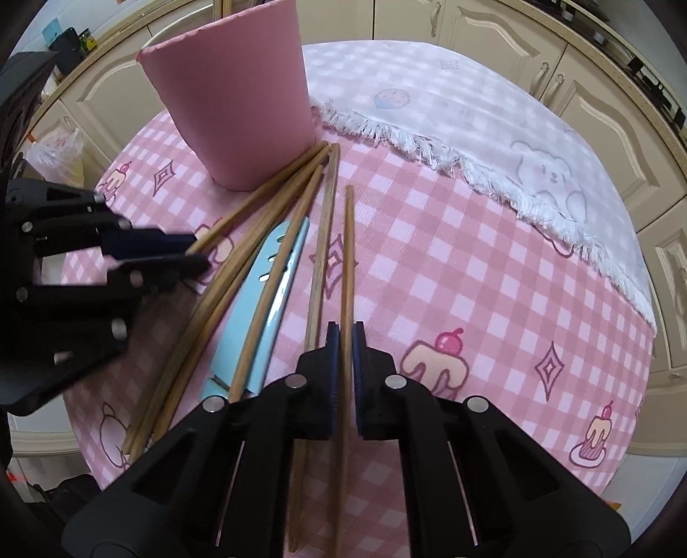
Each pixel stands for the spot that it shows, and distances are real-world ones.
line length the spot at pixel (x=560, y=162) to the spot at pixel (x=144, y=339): 13.6 inches
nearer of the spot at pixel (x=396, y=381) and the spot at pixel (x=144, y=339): the spot at pixel (x=396, y=381)
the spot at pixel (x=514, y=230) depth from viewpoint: 5.7 inches
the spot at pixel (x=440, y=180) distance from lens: 6.2 inches
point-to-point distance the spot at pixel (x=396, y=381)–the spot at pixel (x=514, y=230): 5.0 inches
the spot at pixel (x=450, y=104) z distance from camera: 7.2 inches
